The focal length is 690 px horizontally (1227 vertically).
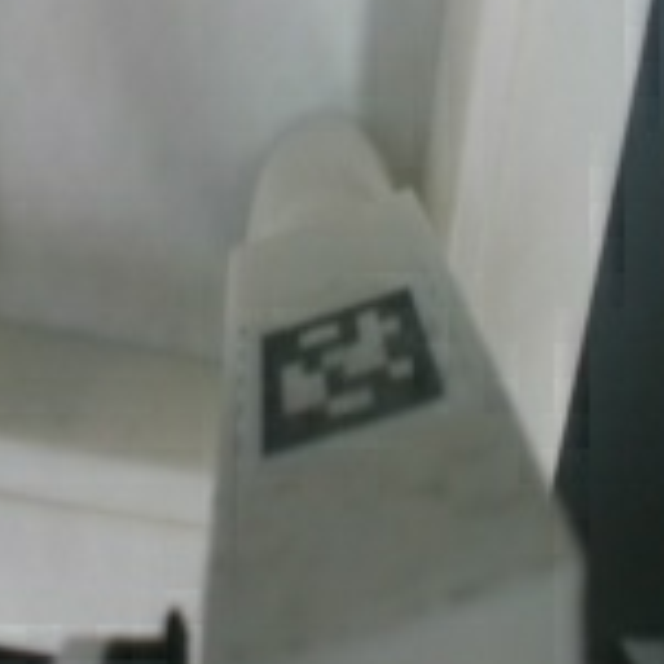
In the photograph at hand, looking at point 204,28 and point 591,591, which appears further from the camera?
point 591,591

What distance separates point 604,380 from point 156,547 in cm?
10.3

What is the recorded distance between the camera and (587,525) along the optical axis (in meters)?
0.17

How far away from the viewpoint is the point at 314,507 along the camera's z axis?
7.0cm

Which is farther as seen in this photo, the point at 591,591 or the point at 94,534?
the point at 591,591

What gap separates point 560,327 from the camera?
12.8cm

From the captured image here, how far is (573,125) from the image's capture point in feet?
0.39

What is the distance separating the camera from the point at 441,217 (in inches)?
5.04

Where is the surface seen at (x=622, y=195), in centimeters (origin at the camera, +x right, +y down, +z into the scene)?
(6.3, -1.7, 15.2)

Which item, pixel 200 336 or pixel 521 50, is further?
pixel 200 336

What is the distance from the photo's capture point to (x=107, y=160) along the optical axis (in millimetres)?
140

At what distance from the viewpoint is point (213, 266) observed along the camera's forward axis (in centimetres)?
14.6

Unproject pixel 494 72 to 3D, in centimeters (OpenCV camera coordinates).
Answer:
(2.7, -2.4, 11.5)

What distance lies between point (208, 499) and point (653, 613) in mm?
119

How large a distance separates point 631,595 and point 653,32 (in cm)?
8.1

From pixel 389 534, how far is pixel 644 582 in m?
0.14

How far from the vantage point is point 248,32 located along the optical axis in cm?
13.6
